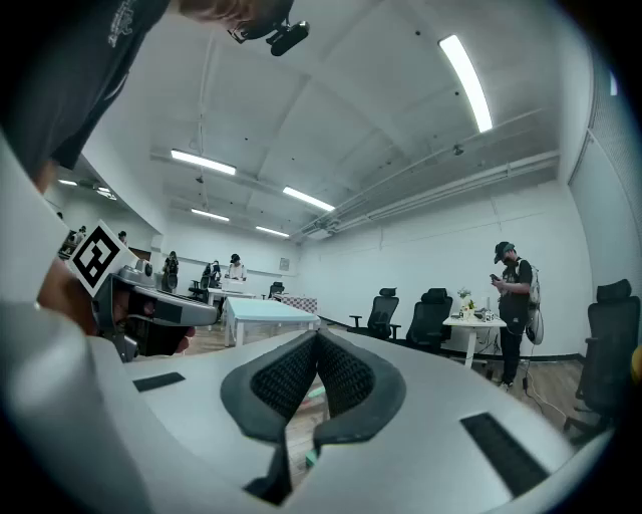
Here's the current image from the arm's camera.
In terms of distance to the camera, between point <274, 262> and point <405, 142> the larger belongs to point <274, 262>.
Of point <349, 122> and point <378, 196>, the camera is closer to point <349, 122>.
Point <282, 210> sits 4.64 m from the camera.
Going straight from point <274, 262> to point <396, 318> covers 4.82 m.
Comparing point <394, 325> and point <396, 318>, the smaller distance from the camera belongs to point <394, 325>.
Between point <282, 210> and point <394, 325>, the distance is 4.29 m.
